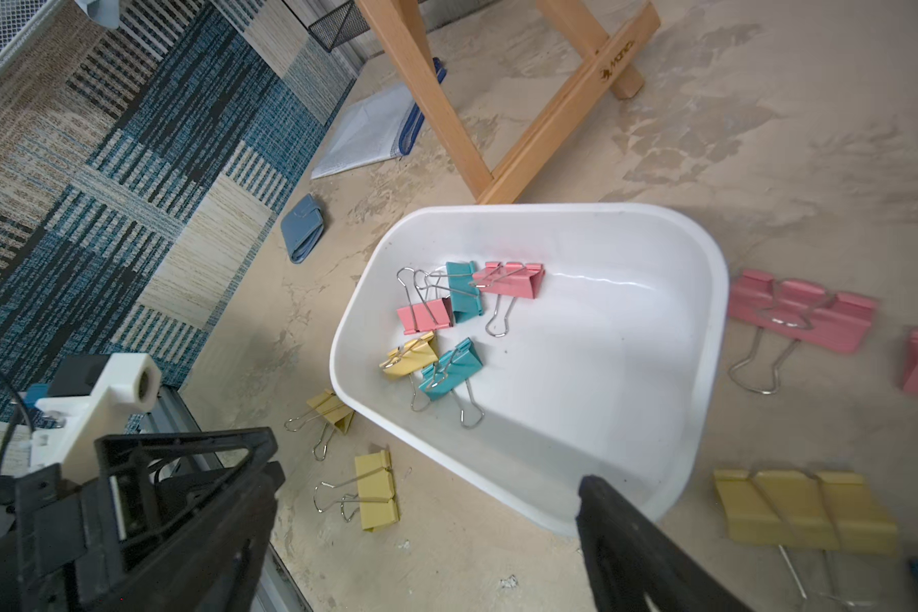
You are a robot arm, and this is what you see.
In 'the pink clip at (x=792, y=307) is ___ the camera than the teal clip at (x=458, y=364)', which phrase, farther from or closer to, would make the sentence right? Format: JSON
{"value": "closer to"}

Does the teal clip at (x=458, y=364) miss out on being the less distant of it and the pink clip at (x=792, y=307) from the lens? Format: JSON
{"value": "yes"}

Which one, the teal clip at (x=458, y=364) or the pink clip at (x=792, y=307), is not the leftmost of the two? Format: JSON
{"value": "the pink clip"}

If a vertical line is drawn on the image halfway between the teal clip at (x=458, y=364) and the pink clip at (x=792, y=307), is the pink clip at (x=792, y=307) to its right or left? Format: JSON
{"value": "right"}

